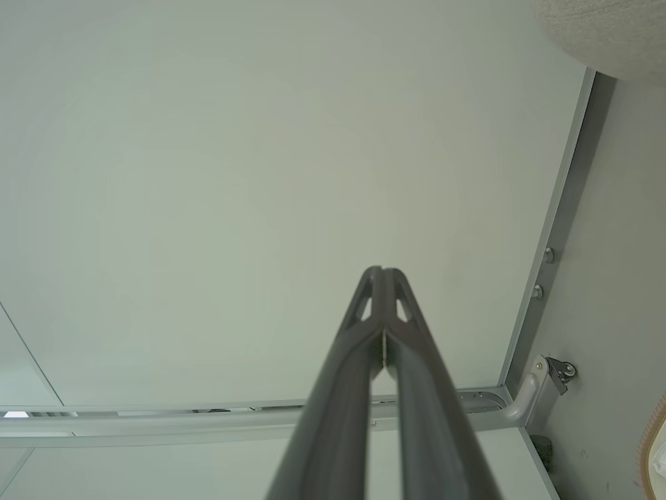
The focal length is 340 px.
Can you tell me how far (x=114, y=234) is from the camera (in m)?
0.69

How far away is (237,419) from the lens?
83.1cm

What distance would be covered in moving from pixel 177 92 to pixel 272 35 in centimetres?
18.2

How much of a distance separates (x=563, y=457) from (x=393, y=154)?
0.79 m

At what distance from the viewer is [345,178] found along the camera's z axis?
636mm

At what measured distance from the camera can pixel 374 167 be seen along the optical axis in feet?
2.05

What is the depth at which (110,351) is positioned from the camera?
2.741ft

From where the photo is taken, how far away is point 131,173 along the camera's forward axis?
0.63 metres

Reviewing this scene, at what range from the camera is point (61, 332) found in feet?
2.64

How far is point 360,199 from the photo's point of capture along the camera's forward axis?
0.65m

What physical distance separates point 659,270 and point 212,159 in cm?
76.5

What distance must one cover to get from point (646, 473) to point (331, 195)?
603 millimetres

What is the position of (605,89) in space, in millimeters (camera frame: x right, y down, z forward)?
(513, -303, 571)

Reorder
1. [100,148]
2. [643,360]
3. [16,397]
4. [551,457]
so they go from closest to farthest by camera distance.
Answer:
[643,360] → [100,148] → [551,457] → [16,397]

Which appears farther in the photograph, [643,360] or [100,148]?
[100,148]

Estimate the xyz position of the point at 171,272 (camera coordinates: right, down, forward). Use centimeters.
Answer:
(-32.8, 4.6, 73.0)

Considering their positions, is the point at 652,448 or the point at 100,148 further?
the point at 100,148

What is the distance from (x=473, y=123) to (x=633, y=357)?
1.628 ft

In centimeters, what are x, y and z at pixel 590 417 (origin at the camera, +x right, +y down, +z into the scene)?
(52.6, 34.3, 62.7)

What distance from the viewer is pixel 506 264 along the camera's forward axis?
71.2 cm

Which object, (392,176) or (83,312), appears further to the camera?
(83,312)

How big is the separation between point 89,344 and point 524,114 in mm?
1034

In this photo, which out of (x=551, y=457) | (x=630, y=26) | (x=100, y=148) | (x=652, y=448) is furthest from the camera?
(x=551, y=457)
